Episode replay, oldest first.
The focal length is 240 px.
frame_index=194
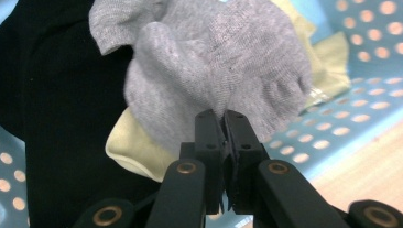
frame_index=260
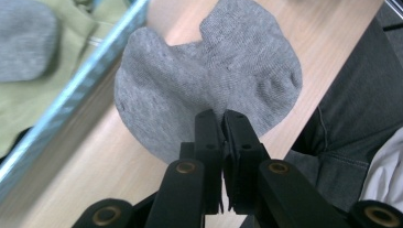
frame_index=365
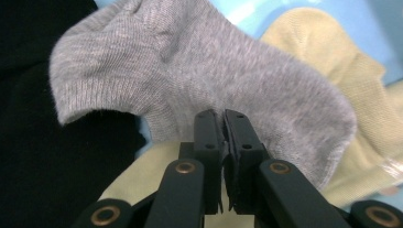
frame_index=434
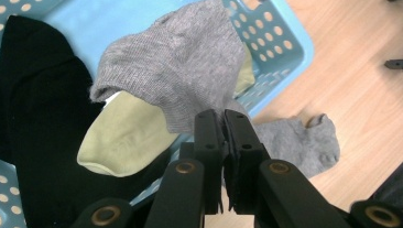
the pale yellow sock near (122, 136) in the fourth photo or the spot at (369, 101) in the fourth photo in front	pale yellow sock near (122, 136) in the fourth photo
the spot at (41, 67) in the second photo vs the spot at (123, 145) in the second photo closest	spot at (41, 67) in the second photo
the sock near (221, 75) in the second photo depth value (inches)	5.2
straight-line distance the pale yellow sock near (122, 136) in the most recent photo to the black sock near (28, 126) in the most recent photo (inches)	3.4
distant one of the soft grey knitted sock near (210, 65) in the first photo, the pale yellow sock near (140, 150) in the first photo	pale yellow sock
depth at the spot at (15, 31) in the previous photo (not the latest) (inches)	4.4
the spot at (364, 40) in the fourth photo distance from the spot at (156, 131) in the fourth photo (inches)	11.2
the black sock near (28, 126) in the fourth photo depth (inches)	8.8
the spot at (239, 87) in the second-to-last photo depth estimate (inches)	4.3
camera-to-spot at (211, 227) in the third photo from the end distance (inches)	10.7
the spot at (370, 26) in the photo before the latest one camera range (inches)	5.8
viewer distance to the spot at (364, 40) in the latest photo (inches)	12.1
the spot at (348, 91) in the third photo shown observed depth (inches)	4.9
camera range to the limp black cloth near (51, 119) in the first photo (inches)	6.7
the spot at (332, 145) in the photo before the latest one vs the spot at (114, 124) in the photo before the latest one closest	spot at (332, 145) in the photo before the latest one
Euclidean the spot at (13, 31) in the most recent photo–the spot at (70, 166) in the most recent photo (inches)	5.4
